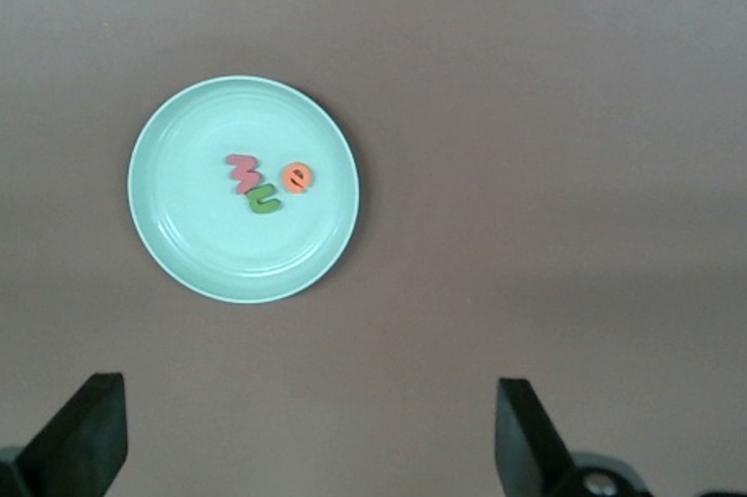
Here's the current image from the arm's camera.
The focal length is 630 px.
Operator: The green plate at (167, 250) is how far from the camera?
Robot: 0.562 m.
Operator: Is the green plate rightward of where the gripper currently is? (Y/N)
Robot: N.
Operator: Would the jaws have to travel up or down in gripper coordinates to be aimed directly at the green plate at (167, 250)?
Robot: Down.
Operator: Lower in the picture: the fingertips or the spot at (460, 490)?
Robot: The spot at (460, 490).
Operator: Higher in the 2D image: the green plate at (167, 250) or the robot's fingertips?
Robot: The green plate at (167, 250).
